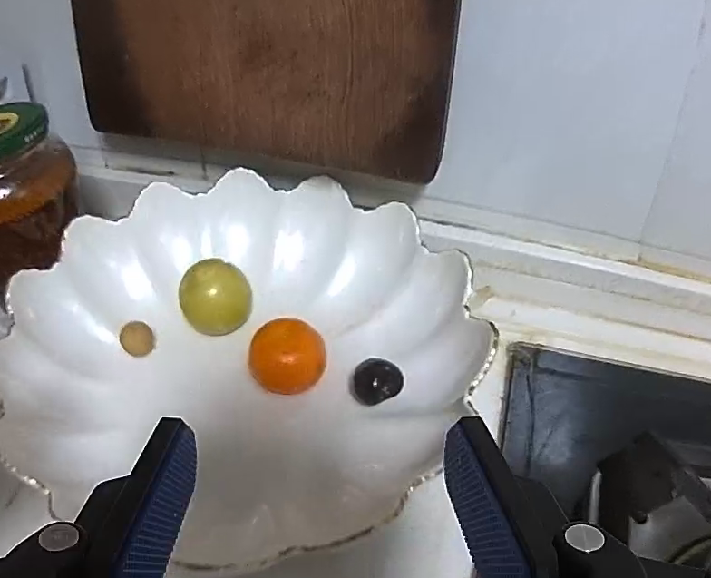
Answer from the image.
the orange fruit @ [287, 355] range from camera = 31.1 cm
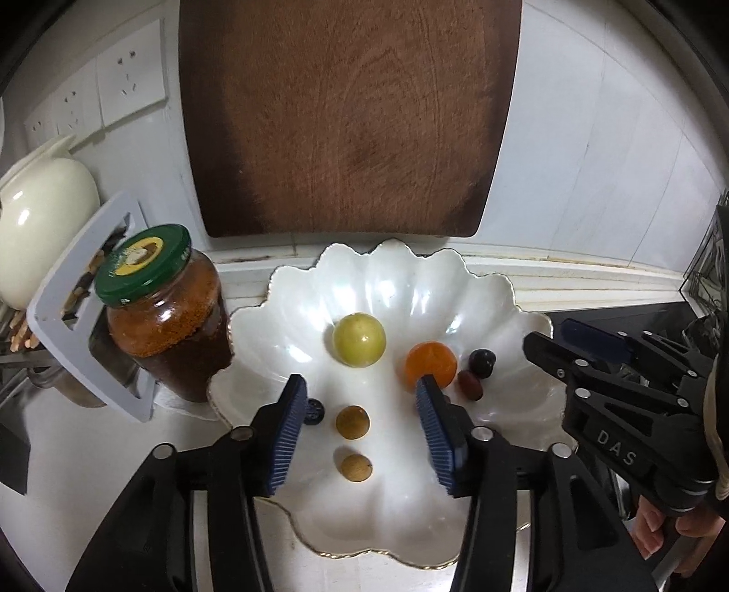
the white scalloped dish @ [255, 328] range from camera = 22.0 cm
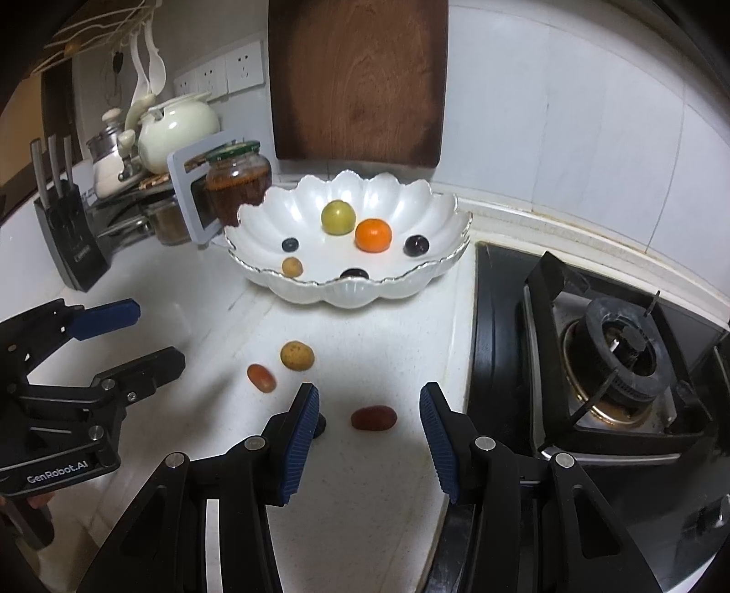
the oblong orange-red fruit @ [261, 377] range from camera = 21.2 cm
